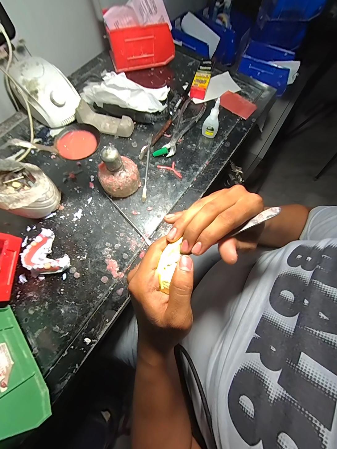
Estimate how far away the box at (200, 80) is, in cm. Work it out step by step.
Edge pixels: (208, 60), (195, 98)
Actual size across the line of sight ≈ 10.8 cm
Size in the image = sqrt((208 - 195)^2 + (98 - 60)^2) = 40 px
Focal length ≈ 180 px
Distance from the camera = focal length * actual size / size in the image = 180 * 10.8 / 40 = 48.6 cm
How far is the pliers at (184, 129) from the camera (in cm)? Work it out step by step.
Edge pixels: (204, 102), (166, 156)
Actual size across the line of sight ≈ 16.1 cm
Size in the image = sqrt((204 - 166)^2 + (156 - 102)^2) = 66 px
Distance from the camera = focal length * actual size / size in the image = 180 * 16.1 / 66 = 43.9 cm
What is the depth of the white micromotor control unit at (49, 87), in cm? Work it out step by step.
Edge pixels: (25, 56), (64, 126)
Actual size across the line of sight ≈ 18.2 cm
Size in the image = sqrt((64 - 25)^2 + (126 - 56)^2) = 80 px
Distance from the camera = focal length * actual size / size in the image = 180 * 18.2 / 80 = 41.0 cm
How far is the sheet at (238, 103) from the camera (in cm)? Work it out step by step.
Edge pixels: (221, 95), (252, 114)
Actual size across the line of sight ≈ 9.5 cm
Size in the image = sqrt((252 - 221)^2 + (114 - 95)^2) = 36 px
Distance from the camera = focal length * actual size / size in the image = 180 * 9.5 / 36 = 47.5 cm
